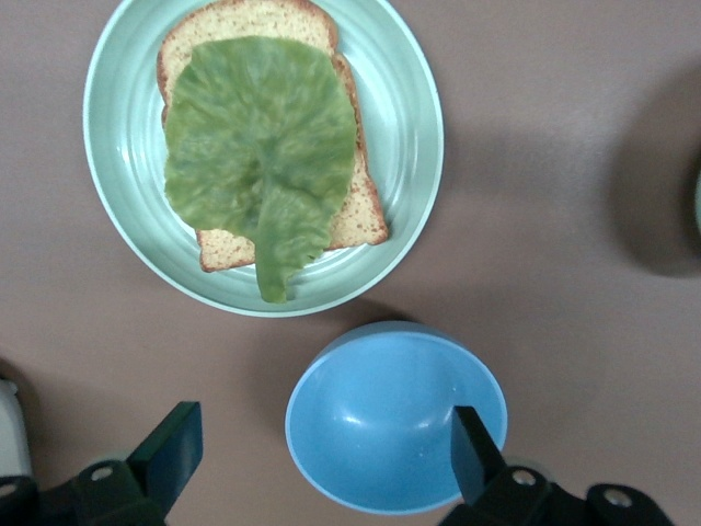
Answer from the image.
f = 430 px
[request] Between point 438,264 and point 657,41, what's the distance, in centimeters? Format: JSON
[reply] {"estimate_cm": 17.7}
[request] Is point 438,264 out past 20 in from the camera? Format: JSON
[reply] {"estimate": false}
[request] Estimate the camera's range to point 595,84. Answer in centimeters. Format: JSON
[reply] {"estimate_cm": 24.6}
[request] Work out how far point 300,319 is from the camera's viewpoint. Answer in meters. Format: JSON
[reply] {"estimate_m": 0.298}
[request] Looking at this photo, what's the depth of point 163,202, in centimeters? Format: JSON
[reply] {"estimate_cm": 26.5}
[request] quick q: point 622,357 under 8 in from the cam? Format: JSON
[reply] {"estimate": false}
